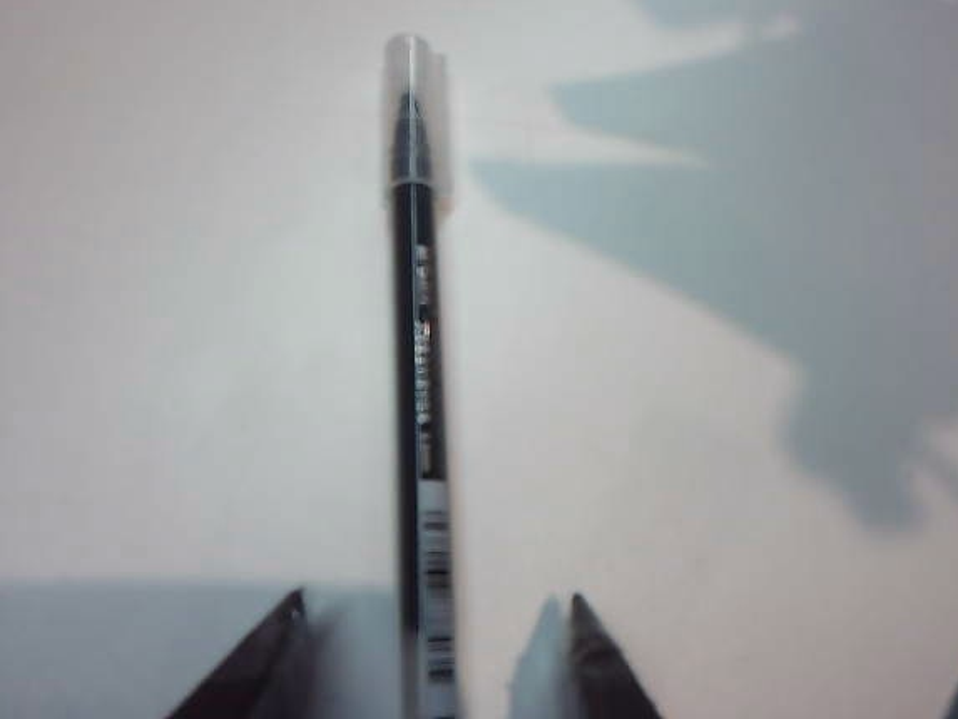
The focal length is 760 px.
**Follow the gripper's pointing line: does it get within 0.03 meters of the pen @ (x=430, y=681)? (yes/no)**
yes

